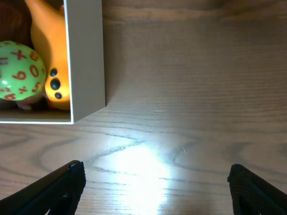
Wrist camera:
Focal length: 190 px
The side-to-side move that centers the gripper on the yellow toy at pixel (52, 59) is 12.8 cm left.
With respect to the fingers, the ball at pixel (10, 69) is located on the left.
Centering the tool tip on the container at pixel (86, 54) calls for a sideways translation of 8.5 cm left.
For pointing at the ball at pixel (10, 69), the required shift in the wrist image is up.
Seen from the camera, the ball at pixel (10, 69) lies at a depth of 19.7 cm.
